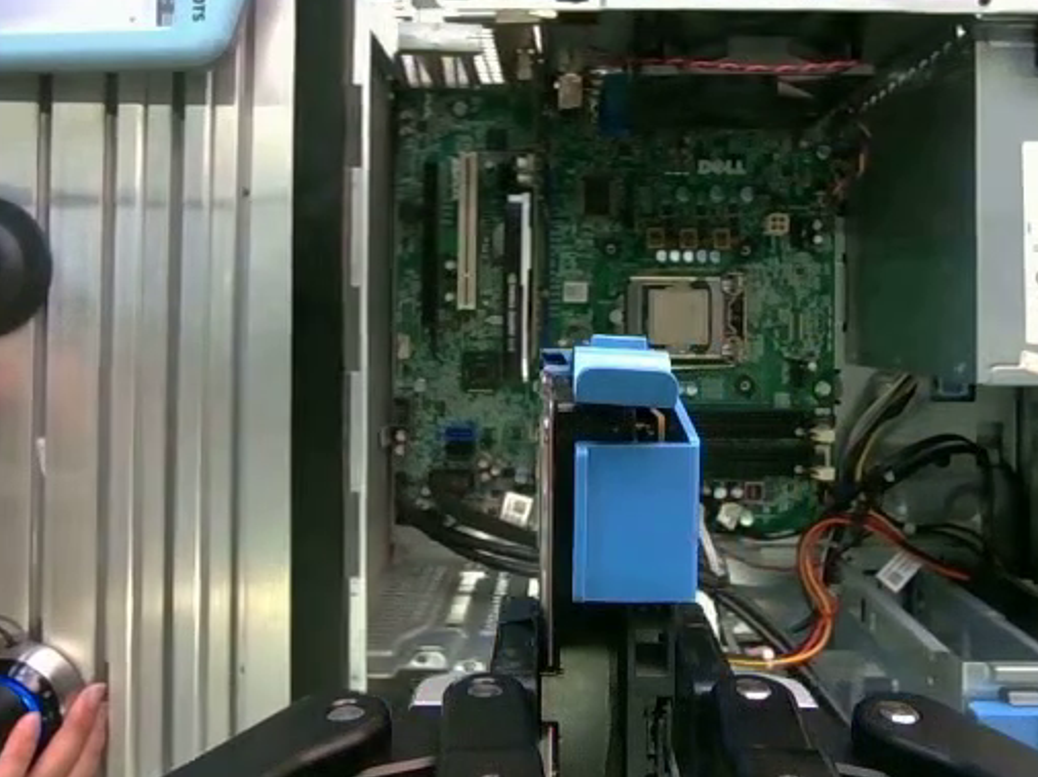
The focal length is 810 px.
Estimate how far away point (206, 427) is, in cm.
47.0
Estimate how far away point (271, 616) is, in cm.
46.6
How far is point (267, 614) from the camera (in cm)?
46.6
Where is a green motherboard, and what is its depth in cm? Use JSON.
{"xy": [641, 210], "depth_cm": 44.9}
